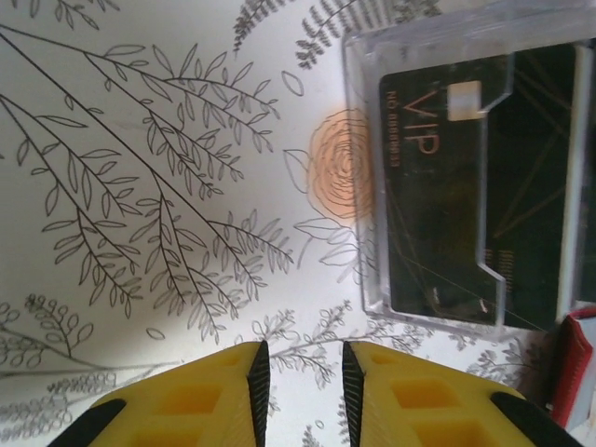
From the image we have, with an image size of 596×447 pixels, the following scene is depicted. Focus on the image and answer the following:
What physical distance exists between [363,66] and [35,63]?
96 mm

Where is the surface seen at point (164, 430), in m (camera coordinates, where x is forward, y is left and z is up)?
(0.057, 0.022, -0.033)

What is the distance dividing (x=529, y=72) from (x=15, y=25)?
129 mm

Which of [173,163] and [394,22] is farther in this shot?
[394,22]

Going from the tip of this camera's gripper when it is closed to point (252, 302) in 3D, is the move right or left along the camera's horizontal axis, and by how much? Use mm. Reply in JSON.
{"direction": "left", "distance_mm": 17}

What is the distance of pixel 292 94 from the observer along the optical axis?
0.114 meters

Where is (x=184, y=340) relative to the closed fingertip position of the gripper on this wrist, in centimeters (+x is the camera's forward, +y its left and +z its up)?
(1.3, 3.6, 0.0)

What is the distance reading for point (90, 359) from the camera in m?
0.093

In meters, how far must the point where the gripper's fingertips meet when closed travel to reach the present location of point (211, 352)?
0.035

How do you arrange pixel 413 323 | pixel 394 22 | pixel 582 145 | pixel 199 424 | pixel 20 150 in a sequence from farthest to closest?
pixel 413 323 > pixel 394 22 > pixel 582 145 > pixel 20 150 > pixel 199 424

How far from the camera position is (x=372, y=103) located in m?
0.133

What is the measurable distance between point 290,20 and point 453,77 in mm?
54

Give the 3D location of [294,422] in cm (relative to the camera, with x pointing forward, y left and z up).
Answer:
(13.5, 0.2, -7.4)

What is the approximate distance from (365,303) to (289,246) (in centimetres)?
4.6

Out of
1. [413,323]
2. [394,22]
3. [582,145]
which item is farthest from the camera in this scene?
[413,323]

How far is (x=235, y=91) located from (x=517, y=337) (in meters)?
0.231

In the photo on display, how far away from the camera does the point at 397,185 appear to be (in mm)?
130

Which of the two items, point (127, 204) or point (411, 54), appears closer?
point (127, 204)

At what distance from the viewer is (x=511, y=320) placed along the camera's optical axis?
0.385 feet

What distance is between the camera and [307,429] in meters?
0.140

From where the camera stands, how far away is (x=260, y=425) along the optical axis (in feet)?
0.270

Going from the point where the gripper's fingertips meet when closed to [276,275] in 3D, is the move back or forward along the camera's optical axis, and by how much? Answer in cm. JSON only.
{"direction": "forward", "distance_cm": 2.7}

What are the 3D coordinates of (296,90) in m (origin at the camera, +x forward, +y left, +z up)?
(0.114, 0.001, 0.042)

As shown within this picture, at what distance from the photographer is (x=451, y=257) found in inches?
4.83

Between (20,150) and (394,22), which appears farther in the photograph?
(394,22)

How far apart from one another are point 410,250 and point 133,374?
0.318 ft

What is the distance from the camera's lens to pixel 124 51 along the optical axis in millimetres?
86
